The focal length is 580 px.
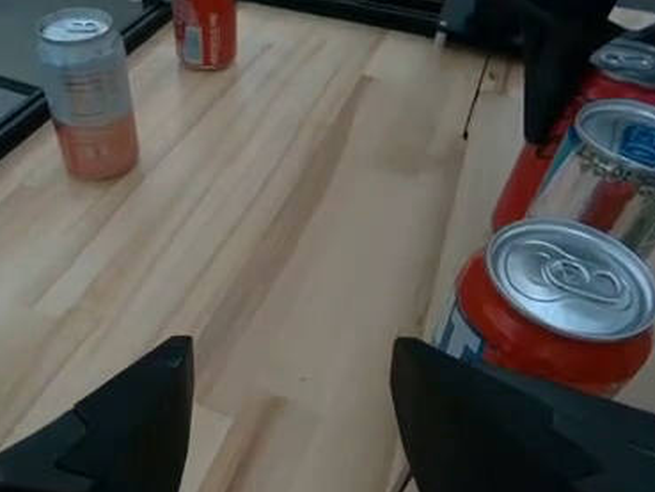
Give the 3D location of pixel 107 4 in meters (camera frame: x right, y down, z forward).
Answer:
(-1.016, -1.113, 2.558)

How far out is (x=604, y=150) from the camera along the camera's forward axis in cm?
24.1

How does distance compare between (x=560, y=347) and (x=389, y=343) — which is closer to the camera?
(x=560, y=347)

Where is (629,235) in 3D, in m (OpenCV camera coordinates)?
(0.123, -0.004, 0.257)

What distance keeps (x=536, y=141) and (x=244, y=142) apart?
0.274 meters

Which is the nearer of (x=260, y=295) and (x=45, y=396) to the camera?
(x=45, y=396)

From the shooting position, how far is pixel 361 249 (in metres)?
0.442

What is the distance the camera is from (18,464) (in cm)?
5.5

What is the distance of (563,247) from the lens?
21.6 cm

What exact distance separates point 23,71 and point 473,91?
2045 millimetres

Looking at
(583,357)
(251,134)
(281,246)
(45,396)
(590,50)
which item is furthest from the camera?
(251,134)

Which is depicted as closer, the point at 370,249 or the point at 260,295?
the point at 260,295

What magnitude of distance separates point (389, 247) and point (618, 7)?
0.536 metres

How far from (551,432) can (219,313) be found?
1.073ft

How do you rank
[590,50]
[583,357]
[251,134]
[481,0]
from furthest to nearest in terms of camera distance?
[481,0]
[251,134]
[590,50]
[583,357]

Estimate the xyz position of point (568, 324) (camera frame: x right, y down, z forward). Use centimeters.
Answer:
(7.4, 2.5, 19.2)

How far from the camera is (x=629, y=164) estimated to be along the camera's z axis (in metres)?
0.238

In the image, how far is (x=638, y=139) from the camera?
249mm

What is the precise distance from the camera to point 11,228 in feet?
1.364

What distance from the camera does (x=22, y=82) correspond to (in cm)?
204.2

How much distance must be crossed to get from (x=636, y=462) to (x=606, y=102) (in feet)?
0.763

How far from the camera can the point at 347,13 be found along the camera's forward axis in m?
0.721

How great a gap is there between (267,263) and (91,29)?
0.213 m
